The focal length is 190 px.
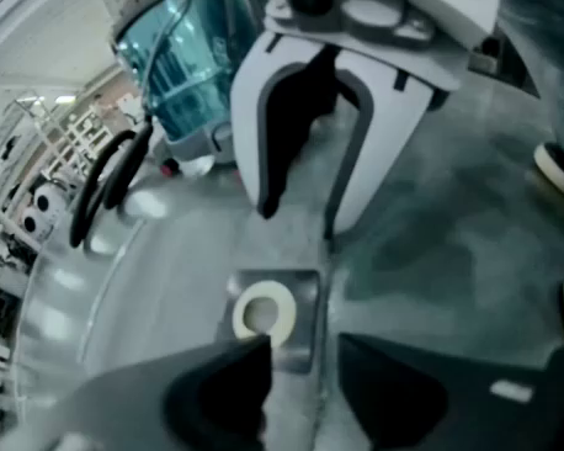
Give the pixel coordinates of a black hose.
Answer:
[126,173]

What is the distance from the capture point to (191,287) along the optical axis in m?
0.208

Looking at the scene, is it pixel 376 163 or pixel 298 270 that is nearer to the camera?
pixel 376 163

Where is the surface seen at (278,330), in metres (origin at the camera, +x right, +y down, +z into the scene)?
(-0.004, 0.093, 0.148)

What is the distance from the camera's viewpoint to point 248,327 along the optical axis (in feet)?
0.528

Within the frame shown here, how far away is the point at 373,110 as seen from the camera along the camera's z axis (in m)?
0.082

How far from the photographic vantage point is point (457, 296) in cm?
11.5

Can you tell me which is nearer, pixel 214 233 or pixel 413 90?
pixel 413 90

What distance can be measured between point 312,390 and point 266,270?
119mm

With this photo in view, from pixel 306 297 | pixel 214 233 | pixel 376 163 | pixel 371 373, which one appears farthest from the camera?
pixel 214 233

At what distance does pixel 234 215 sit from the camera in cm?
25.4

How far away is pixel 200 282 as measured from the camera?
0.683 feet

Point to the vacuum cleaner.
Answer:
(184, 53)

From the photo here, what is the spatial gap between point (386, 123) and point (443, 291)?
0.149 m

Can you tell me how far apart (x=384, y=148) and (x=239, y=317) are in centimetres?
18.0

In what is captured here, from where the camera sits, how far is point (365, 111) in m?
0.086

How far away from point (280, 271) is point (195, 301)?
0.107 m

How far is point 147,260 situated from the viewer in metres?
0.264

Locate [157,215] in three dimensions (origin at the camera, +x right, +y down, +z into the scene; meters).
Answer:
(-0.238, -0.024, 0.325)
